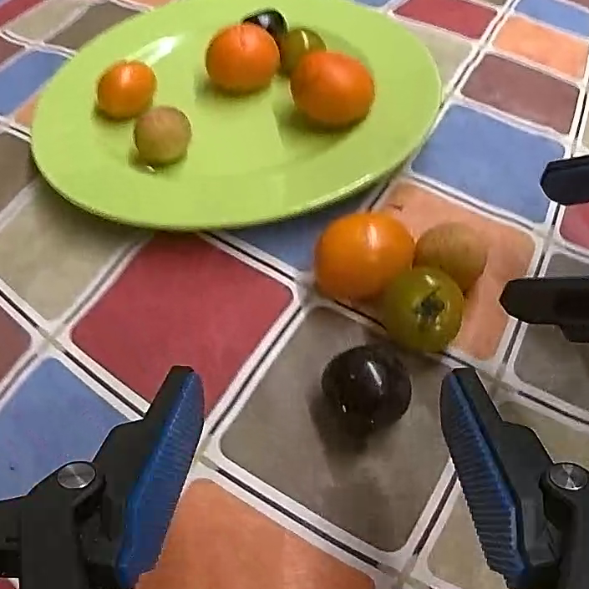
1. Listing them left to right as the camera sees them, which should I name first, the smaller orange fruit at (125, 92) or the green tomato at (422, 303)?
The smaller orange fruit
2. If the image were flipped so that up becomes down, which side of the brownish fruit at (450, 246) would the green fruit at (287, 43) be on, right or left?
Left
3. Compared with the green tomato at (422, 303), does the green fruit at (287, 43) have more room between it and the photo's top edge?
No
